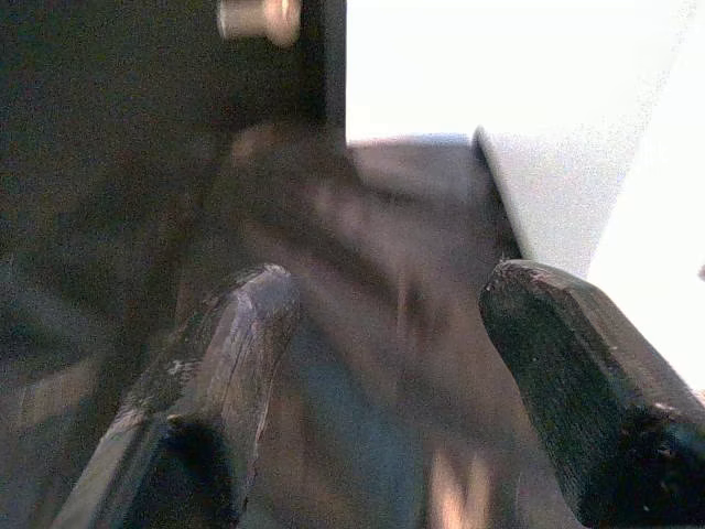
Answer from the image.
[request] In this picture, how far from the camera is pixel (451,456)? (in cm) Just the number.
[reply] 18
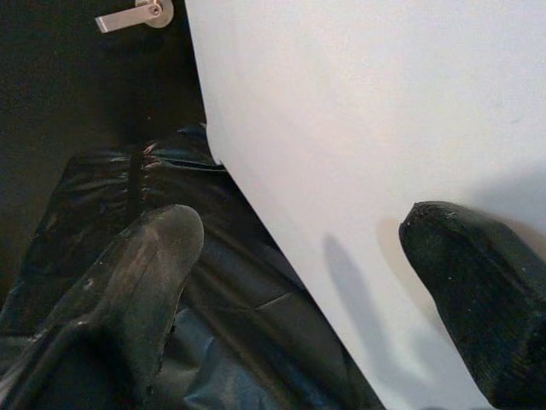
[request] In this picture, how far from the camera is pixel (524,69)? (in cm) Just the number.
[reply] 7
